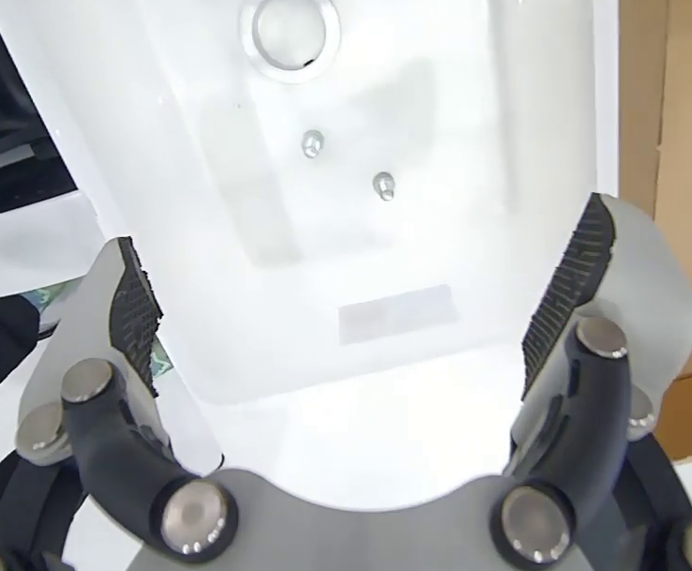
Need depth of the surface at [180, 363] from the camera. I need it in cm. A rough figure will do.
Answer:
about 34 centimeters
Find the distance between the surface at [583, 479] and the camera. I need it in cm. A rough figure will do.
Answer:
about 7 centimeters
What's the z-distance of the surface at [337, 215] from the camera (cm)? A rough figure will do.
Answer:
about 28 centimeters
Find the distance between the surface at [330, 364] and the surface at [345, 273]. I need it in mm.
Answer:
about 78 millimeters
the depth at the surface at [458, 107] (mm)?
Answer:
about 238 millimeters
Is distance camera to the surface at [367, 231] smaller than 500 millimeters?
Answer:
yep
